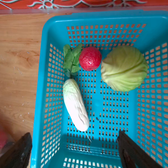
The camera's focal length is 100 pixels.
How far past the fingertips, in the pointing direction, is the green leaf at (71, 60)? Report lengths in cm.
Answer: 20 cm
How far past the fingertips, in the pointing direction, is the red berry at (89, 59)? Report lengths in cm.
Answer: 17 cm
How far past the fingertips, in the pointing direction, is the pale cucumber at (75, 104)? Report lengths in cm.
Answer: 13 cm
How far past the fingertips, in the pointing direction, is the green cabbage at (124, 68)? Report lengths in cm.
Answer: 12 cm
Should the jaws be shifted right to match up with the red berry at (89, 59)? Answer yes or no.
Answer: Yes
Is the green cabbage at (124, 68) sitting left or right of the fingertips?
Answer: Right
